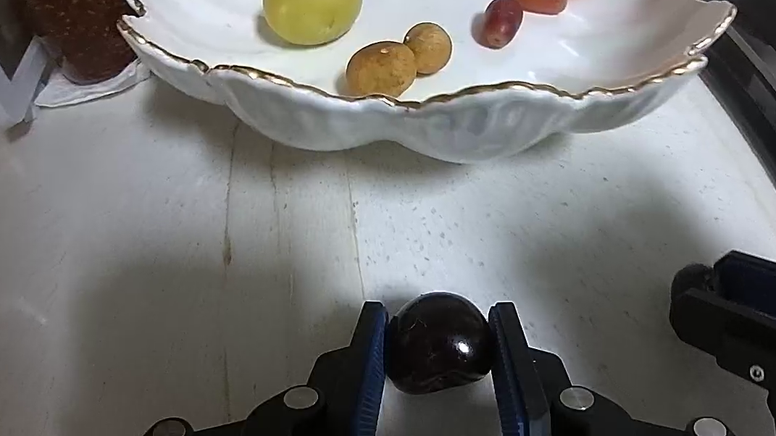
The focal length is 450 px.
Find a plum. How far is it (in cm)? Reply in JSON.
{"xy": [440, 352], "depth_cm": 10.4}
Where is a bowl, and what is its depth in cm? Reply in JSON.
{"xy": [623, 104], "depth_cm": 12.0}
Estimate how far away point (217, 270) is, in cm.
14.3
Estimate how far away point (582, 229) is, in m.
0.161
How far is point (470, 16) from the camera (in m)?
0.223
